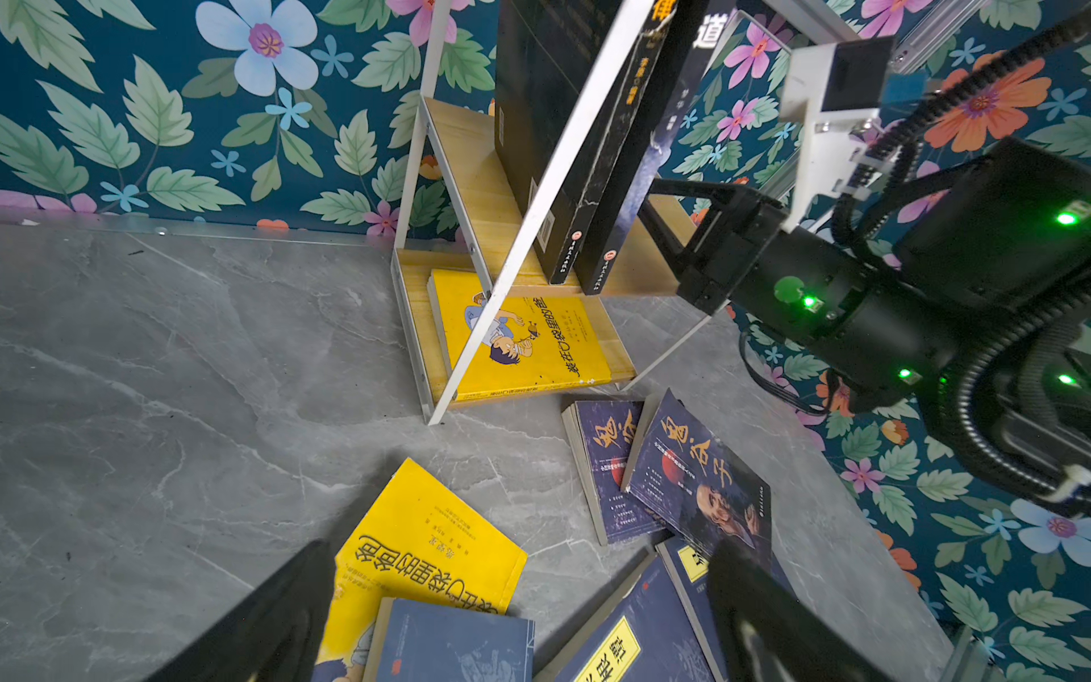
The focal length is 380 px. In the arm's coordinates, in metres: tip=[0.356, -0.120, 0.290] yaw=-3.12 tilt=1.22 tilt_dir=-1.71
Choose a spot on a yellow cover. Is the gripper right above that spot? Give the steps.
Yellow cover: at (422, 550)
Where the gripper would land: (379, 653)
Error right in the picture ~ 0.022 m
Error up in the picture ~ 0.067 m
Picture right, in the arm's axes = (cos(yaw), sin(yaw)) = (cos(-3.12), sin(-3.12)) = (-1.000, -0.022)
Picture up, in the arm's axes = (-sin(yaw), cos(yaw)) = (0.022, -1.000)
Move = error right * picture right + error up * picture up = 0.022 * (-1.000, -0.022) + 0.067 * (0.022, -1.000) = (-0.021, -0.067) m
Target = tip + move = (0.356, -0.120) + (-0.021, -0.067) = (0.335, -0.187) m
Distance to move = sqrt((-0.021)**2 + (-0.067)**2) = 0.070 m
Lined up (within 0.02 m)? 0.070 >= 0.02, so no
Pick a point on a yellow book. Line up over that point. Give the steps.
Yellow book: at (540, 351)
Where the gripper would land: (379, 653)
Error right in the picture ~ 0.117 m
Error up in the picture ~ 0.265 m
Picture right, in the arm's axes = (cos(yaw), sin(yaw)) = (cos(-3.12), sin(-3.12)) = (-1.000, -0.022)
Picture up, in the arm's axes = (-sin(yaw), cos(yaw)) = (0.022, -1.000)
Move = error right * picture right + error up * picture up = 0.117 * (-1.000, -0.022) + 0.265 * (0.022, -1.000) = (-0.111, -0.268) m
Target = tip + move = (0.356, -0.120) + (-0.111, -0.268) = (0.245, -0.388) m
Distance to move = sqrt((-0.111)**2 + (-0.268)**2) = 0.290 m
Lined up before moving (within 0.02 m)? 0.290 >= 0.02, so no
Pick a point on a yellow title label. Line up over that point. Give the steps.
Yellow title label: at (611, 661)
Where the gripper would land: (379, 653)
Error right in the picture ~ 0.204 m
Error up in the picture ~ 0.000 m
Picture right, in the arm's axes = (cos(yaw), sin(yaw)) = (cos(-3.12), sin(-3.12)) = (-1.000, -0.022)
Picture up, in the arm's axes = (-sin(yaw), cos(yaw)) = (0.022, -1.000)
Move = error right * picture right + error up * picture up = 0.204 * (-1.000, -0.022) + 0.000 * (0.022, -1.000) = (-0.204, -0.004) m
Target = tip + move = (0.356, -0.120) + (-0.204, -0.004) = (0.152, -0.124) m
Distance to move = sqrt((-0.204)**2 + (-0.004)**2) = 0.204 m
Lined up before moving (within 0.02 m)? 0.204 >= 0.02, so no
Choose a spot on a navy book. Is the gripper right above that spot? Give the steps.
Navy book: at (687, 477)
Where the gripper would land: (379, 653)
Error right in the picture ~ 0.330 m
Error up in the picture ~ 0.169 m
Picture right, in the arm's axes = (cos(yaw), sin(yaw)) = (cos(-3.12), sin(-3.12)) = (-1.000, -0.022)
Picture up, in the arm's axes = (-sin(yaw), cos(yaw)) = (0.022, -1.000)
Move = error right * picture right + error up * picture up = 0.330 * (-1.000, -0.022) + 0.169 * (0.022, -1.000) = (-0.326, -0.176) m
Target = tip + move = (0.356, -0.120) + (-0.326, -0.176) = (0.030, -0.296) m
Distance to move = sqrt((-0.326)**2 + (-0.176)**2) = 0.370 m
Lined up (within 0.02 m)? 0.370 >= 0.02, so no
